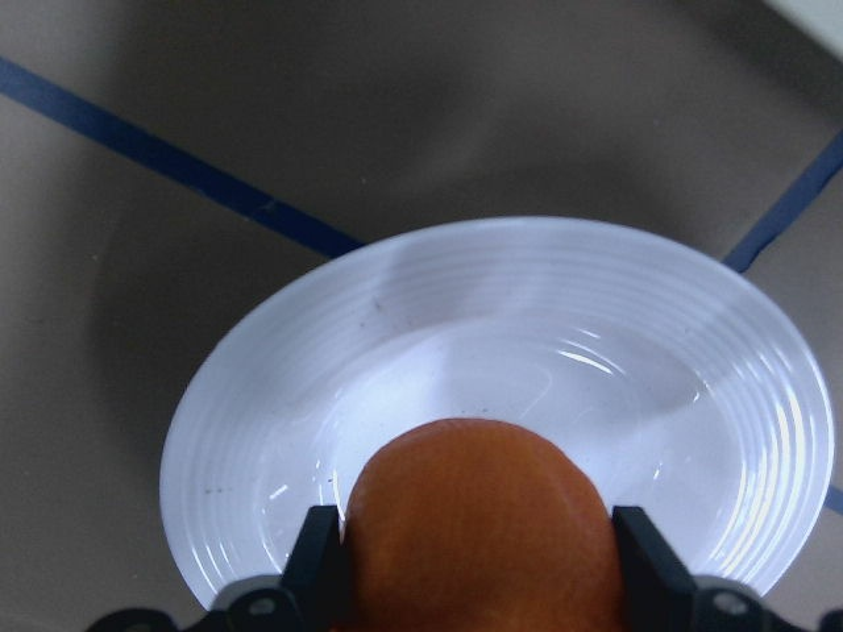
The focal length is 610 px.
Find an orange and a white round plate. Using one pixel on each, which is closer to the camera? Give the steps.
Orange: pixel (478, 529), depth: about 12.5 cm
White round plate: pixel (607, 339), depth: about 19.2 cm
Comparison: 12.5 < 19.2
Closer to the camera: orange
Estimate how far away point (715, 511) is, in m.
0.224
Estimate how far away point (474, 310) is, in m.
0.184
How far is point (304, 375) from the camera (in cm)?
19.1
